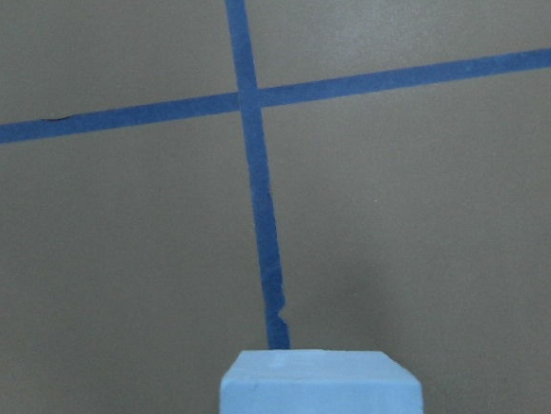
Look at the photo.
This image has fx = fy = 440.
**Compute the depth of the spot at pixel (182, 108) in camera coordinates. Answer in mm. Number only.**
215

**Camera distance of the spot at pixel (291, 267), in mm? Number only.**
201

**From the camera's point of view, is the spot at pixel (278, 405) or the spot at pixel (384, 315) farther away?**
spot at pixel (384, 315)

